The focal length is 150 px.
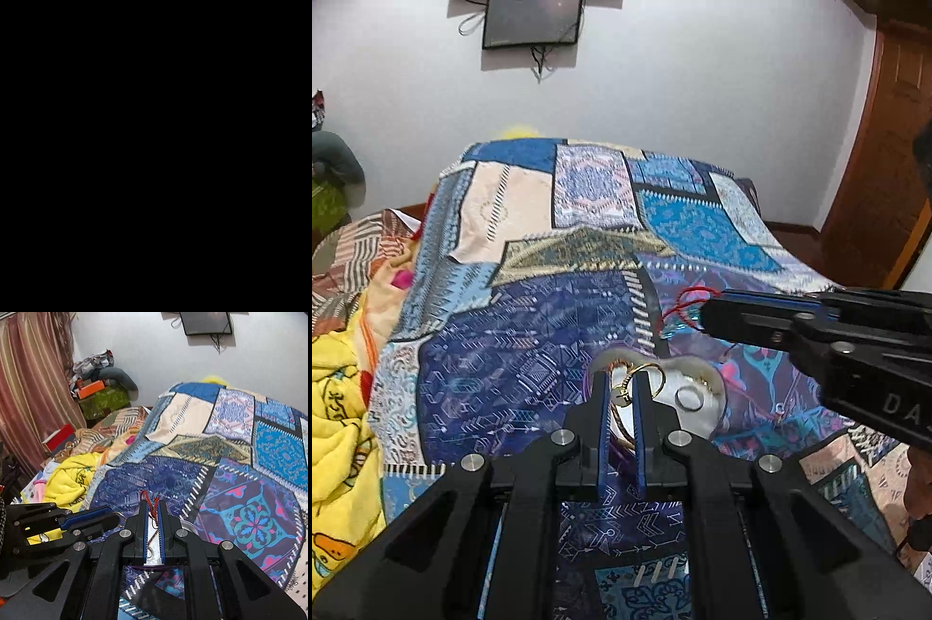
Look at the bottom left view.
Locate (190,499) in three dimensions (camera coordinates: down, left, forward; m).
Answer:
(0.053, -0.058, 0.225)

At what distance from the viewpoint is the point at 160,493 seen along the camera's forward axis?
251 millimetres

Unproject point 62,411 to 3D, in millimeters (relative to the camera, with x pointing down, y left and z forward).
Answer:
(-667, 1106, 1451)

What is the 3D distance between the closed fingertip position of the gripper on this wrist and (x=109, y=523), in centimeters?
4.4

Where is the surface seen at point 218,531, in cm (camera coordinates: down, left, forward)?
(9.3, -9.2, 17.8)

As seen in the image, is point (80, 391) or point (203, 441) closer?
point (203, 441)

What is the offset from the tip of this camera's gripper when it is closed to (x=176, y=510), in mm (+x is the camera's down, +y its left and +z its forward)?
(32, -39, 95)

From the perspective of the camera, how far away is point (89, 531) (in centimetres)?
11.2

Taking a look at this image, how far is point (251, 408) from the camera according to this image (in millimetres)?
461

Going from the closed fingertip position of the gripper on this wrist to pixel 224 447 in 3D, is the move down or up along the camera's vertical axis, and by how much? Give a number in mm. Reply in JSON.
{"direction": "up", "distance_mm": 85}

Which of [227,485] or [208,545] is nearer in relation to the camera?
[208,545]

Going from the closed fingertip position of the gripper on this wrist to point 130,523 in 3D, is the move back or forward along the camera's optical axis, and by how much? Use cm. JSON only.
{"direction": "back", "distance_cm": 4.1}

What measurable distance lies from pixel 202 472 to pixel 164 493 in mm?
75

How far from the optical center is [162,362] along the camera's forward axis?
117.8cm

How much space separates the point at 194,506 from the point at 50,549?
0.652 ft

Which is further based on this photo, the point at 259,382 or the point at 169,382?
the point at 169,382

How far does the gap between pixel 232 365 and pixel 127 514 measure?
53.03 inches

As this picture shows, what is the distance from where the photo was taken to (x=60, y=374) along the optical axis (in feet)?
4.15

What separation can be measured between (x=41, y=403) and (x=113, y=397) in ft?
2.95

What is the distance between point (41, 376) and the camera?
1.10 meters

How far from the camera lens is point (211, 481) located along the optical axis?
0.23 meters

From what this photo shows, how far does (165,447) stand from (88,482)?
0.909 feet

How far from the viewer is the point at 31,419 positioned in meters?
1.16

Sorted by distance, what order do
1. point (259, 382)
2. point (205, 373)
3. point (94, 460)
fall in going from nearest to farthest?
point (94, 460) → point (259, 382) → point (205, 373)

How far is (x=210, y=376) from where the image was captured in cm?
106.8

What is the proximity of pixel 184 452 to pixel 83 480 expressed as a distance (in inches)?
13.38

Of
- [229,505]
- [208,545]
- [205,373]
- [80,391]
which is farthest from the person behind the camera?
[80,391]
